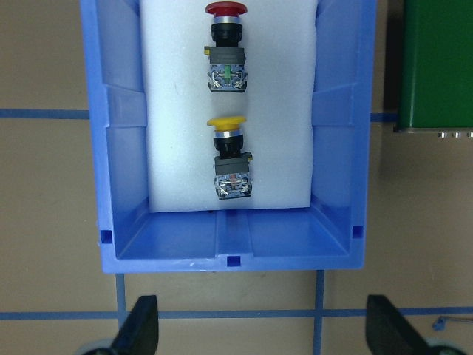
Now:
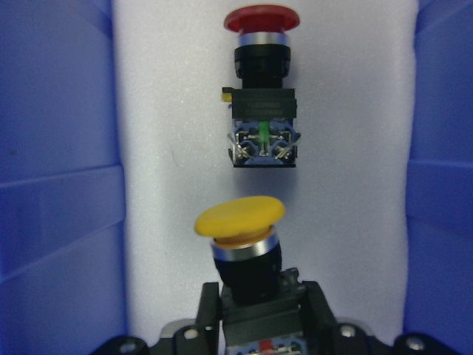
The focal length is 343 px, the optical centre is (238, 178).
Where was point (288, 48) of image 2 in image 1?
[241, 25]
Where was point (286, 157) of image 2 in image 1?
[240, 86]
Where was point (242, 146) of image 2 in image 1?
[215, 80]
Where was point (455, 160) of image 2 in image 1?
[326, 87]
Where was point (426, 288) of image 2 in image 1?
[317, 162]
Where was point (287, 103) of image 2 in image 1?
[239, 56]
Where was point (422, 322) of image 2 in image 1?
[315, 182]
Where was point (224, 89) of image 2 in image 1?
[205, 47]
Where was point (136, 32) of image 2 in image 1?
[153, 12]
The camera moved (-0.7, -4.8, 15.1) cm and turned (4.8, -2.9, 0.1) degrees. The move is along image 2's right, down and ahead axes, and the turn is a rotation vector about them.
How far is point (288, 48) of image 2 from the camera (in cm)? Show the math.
Match in image 1: (241, 25)
Lens distortion: small
Corrected for the turn = (241, 25) rotated by (-4.8, 2.9, -0.1) degrees = (258, 58)
Disparity in x = 258 − 288 = -30 px
Pixels from centre = 258 − 238 = 20 px
Depth = (focal length × move right − pixels from centre × move ahead) / disparity = (343 × (-0.7) − 20 × 15.1) / (-30) = (-240.1 − 302) / (-30) = -542.1 / (-30) = 18.1 cm
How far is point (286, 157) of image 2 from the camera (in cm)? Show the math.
Match in image 1: (240, 86)
Lens distortion: small
Corrected for the turn = (240, 86) rotated by (-4.8, 2.9, -0.1) degrees = (257, 116)
Disparity in y = 116 − 157 = -41 px
Pixels from centre = 116 − 178 = -62 px
Depth = (focal length × move down − pixels from centre × move ahead) / disparity = (343 × (-4.8) − (-62) × 15.1) / (-41) = (-1646.4 − (-936.2)) / (-41) = -710.2 / (-41) = 17.3 cm
